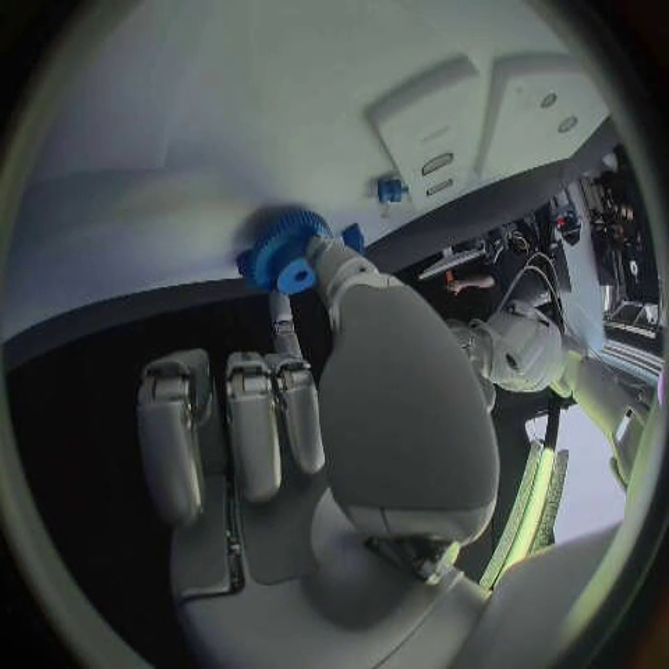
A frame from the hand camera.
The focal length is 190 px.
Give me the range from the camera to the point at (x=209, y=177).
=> 61 mm.
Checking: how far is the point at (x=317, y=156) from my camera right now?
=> 78 mm.
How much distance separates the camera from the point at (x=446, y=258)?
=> 1283 mm.
